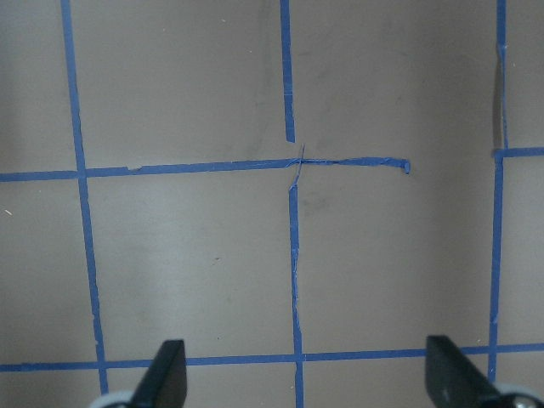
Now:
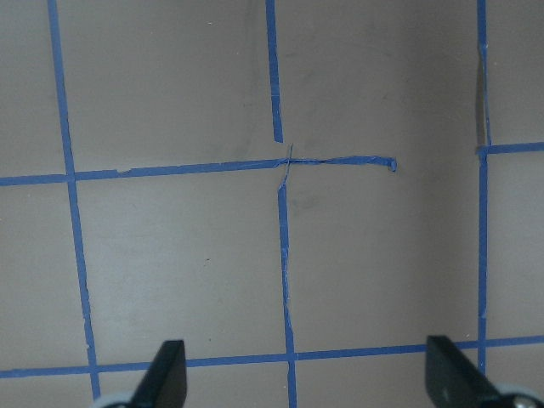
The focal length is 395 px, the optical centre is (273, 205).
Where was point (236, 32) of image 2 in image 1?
[250, 30]
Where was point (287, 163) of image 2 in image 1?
[299, 163]
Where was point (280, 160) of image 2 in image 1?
[291, 160]
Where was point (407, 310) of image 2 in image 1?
[417, 314]
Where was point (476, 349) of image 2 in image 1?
[486, 355]
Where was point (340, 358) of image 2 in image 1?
[348, 360]
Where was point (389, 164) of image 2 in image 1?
[403, 166]
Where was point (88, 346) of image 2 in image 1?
[97, 342]
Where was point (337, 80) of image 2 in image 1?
[352, 79]
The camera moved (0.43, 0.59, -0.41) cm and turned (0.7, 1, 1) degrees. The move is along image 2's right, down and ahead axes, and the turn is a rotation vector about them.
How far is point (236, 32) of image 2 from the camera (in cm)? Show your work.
Match in image 1: (250, 30)
Lens distortion: small
Corrected for the turn = (250, 30) rotated by (-0.7, -1, -1) degrees = (240, 36)
Shift in x = 240 - 236 = 4 px, too small to triangulate
Depth ~ 44.1 cm
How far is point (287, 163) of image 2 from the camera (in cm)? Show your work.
Match in image 1: (299, 163)
Lens distortion: small
Corrected for the turn = (299, 163) rotated by (-0.7, -1, -1) degrees = (291, 168)
Shift in y = 168 - 163 = 5 px, too small to triangulate
Depth ~ 45.9 cm
